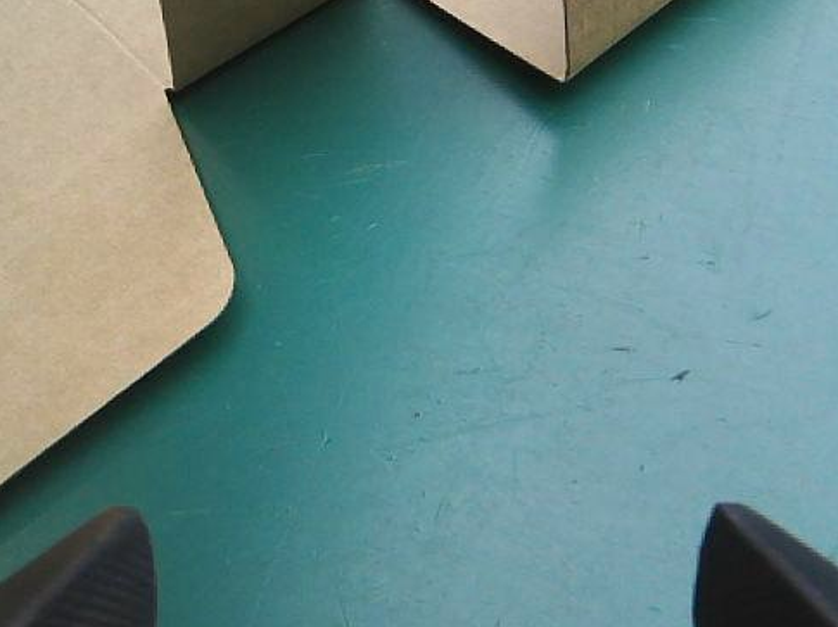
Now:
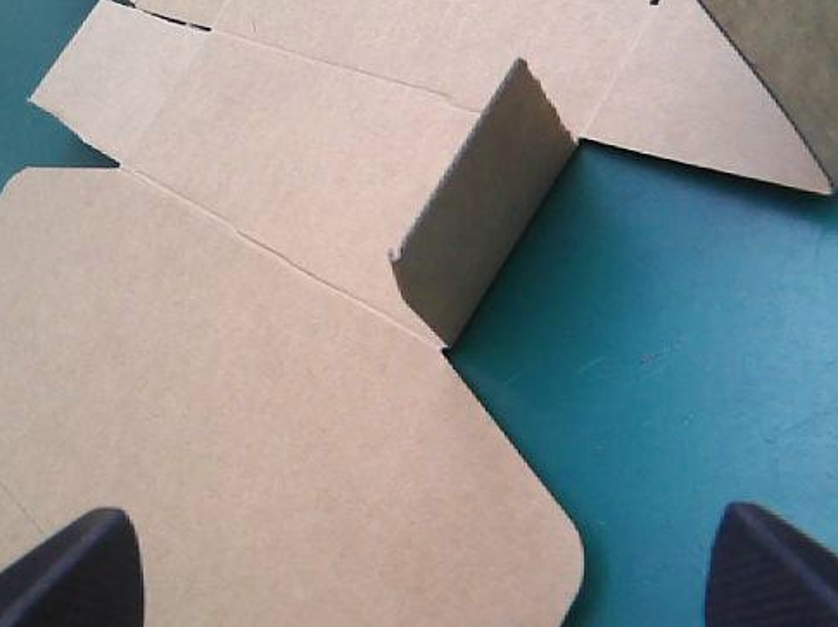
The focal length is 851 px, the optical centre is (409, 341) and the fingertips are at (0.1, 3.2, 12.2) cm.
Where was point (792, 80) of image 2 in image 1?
out of view
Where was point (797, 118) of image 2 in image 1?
out of view
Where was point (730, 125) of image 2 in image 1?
[507, 6]
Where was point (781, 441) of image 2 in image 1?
[442, 263]
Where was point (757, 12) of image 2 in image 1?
out of view
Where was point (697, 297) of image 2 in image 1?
[422, 133]
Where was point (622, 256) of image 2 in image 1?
[374, 78]
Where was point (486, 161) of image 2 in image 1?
out of view
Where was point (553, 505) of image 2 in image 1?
[220, 248]
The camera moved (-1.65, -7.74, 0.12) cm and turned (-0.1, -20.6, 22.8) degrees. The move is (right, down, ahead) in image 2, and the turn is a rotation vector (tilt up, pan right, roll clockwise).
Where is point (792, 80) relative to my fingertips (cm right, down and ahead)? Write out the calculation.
In image 1: out of view, so can't triangulate
Depth ≈ 25.1 cm
Right of the camera ≈ 11.1 cm
Down from the camera ≈ -7.6 cm
From the fingertips = (right, down, depth) - fingertips = (11.1, -7.6, 25.1) - (0.1, 3.2, 12.2) = (11.0, -10.8, 12.9) cm
Between the fingers? no
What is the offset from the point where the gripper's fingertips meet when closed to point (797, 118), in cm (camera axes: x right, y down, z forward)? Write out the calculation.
In image 1: out of view, so can't triangulate
Depth ≈ 25.3 cm
Right of the camera = (x - centre x) * depth / focal length = (797 - 409) * 25.3 / 851 = 11.5 cm
Down from the camera = (y - centre y) * depth / focal length = (118 - 341) * 25.3 / 851 = -6.6 cm
From the fingertips = (right, down, depth) - fingertips = (11.5, -6.6, 25.3) - (0.1, 3.2, 12.2) = (11.4, -9.8, 13.1) cm
Between the fingers? no
